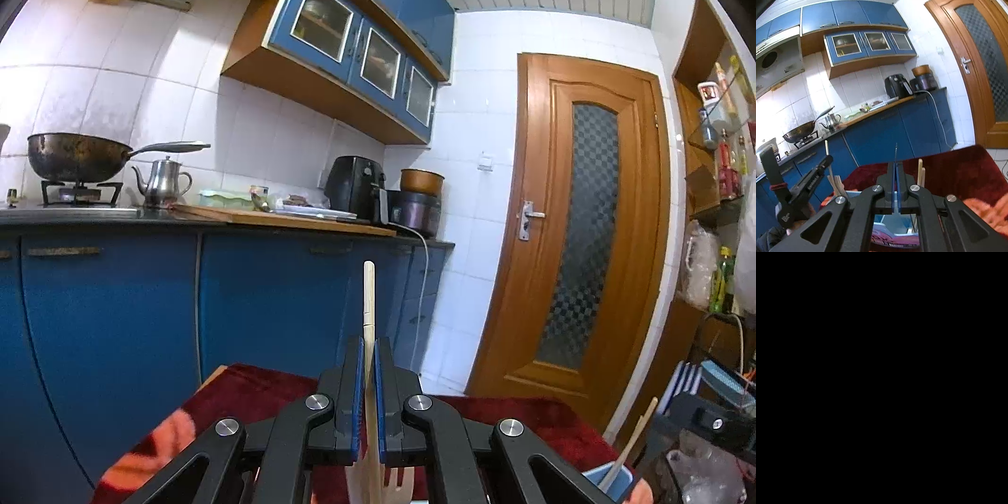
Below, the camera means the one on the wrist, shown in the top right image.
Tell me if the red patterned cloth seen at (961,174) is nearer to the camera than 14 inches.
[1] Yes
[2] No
1
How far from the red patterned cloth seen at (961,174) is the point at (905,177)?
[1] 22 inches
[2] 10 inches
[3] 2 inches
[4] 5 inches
2
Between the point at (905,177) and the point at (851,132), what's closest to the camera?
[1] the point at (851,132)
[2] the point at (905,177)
2
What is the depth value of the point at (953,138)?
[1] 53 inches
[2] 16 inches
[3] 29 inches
1
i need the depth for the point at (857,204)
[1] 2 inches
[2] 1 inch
1
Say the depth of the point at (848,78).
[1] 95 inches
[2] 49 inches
2
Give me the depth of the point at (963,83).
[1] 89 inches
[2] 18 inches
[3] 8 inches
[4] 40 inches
4
